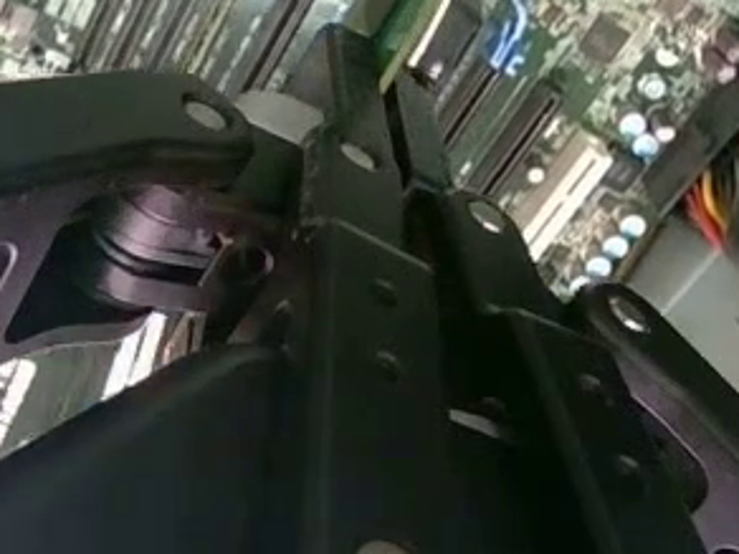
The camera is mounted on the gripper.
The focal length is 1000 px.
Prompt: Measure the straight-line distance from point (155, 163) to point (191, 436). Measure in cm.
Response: 3.7 cm

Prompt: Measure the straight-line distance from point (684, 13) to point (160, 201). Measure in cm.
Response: 22.7 cm

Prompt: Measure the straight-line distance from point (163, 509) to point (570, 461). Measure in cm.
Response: 3.5 cm

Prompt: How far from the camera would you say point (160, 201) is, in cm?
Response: 10.9 cm

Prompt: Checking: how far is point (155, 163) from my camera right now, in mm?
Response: 104 mm

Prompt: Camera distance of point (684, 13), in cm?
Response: 29.2 cm

